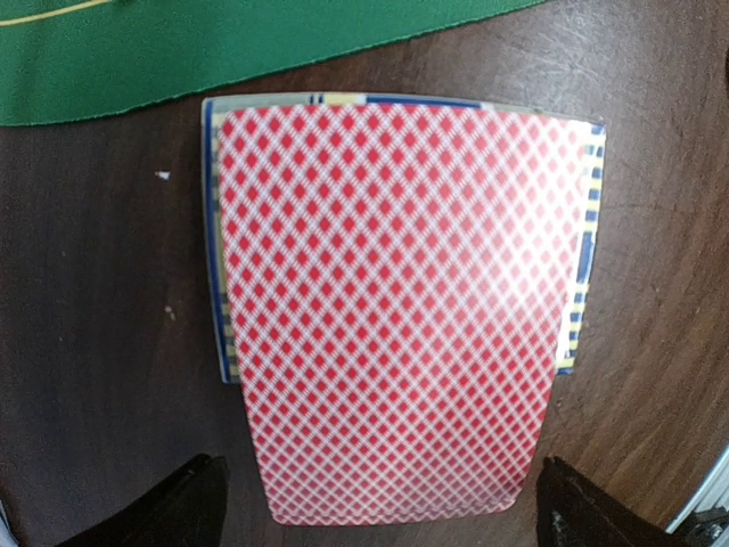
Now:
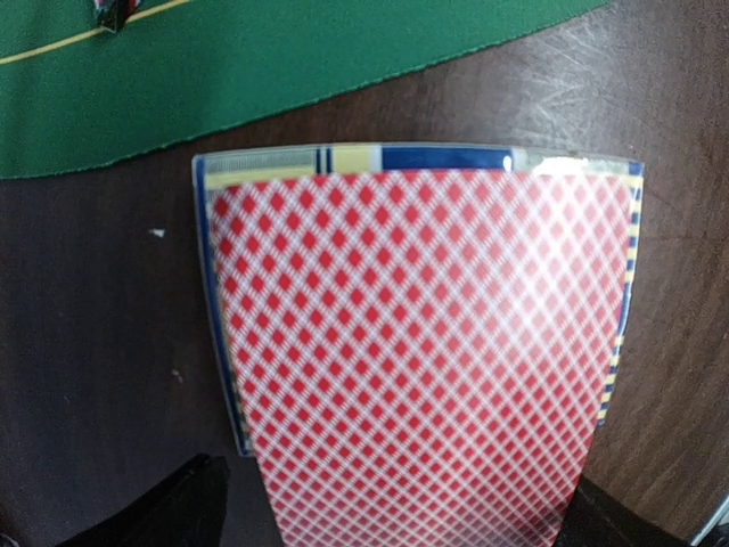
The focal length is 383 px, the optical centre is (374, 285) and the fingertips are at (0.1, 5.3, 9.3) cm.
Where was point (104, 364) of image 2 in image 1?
[101, 300]
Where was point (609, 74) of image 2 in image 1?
[582, 52]
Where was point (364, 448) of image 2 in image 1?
[338, 383]
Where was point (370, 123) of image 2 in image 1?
[360, 83]
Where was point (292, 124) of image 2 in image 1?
[291, 82]
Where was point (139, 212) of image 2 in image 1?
[147, 156]
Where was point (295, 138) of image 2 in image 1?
[293, 89]
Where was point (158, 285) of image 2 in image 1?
[160, 224]
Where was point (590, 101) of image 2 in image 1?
[562, 75]
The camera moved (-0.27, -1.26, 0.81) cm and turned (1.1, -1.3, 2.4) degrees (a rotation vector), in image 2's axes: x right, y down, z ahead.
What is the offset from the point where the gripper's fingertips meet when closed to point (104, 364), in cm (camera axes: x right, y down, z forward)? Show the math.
In image 1: (101, 300)
Lens distortion: too large to triangulate
Depth by eye ≈ 9.2 cm
Right of the camera ≈ -8.0 cm
Down from the camera ≈ 2.3 cm
Offset = (right, down, depth) − fingertips = (-8.0, 2.3, 9.2) − (0.1, 5.3, 9.3) = (-8.1, -3.0, -0.1) cm
Between the fingers? no
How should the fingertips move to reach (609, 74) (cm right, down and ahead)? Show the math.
In image 1: (582, 52)
Lens distortion: too large to triangulate
Depth by eye ≈ 7.7 cm
Right of the camera ≈ 6.1 cm
Down from the camera ≈ -5.5 cm
Offset = (right, down, depth) − fingertips = (6.1, -5.5, 7.7) − (0.1, 5.3, 9.3) = (6.0, -10.8, -1.6) cm
Between the fingers? no
